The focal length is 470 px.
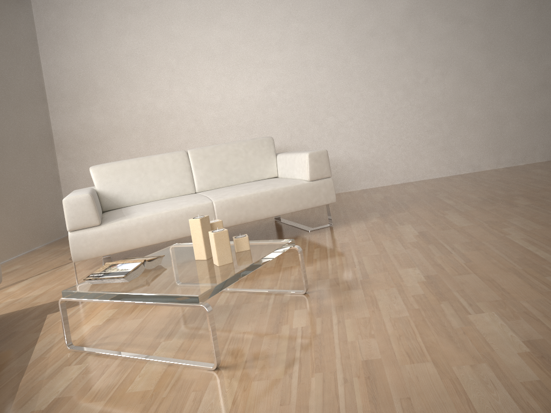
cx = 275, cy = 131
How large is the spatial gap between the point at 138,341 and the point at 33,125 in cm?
387

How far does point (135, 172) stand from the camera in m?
3.55

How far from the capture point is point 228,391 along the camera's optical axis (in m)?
1.42

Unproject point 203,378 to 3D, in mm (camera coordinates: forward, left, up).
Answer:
(1520, 232, -800)

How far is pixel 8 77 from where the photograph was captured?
15.7 ft

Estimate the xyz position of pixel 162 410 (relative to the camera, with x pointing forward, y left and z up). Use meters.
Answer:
(1.38, 0.33, -0.82)

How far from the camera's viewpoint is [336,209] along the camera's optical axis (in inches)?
164

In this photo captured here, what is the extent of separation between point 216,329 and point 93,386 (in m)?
0.50

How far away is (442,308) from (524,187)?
2.41 m

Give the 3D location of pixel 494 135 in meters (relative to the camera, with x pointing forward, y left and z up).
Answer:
(4.98, -2.31, -0.05)

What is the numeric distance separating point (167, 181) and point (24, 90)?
8.12 feet

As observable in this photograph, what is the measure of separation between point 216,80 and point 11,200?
7.74 ft

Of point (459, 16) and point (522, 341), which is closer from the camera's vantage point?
point (522, 341)

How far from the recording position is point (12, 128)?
4.72 meters

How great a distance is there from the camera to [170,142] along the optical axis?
5290 mm

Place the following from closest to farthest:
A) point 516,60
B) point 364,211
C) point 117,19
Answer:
1. point 364,211
2. point 516,60
3. point 117,19

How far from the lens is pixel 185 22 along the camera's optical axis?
5.27 meters

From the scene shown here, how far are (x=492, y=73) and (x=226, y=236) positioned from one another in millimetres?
4068

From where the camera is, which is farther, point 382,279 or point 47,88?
point 47,88

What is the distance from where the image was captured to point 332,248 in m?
2.86

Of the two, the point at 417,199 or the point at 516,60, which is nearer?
the point at 417,199

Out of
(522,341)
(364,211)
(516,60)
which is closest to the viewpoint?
(522,341)

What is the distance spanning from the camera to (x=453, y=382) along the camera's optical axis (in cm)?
127
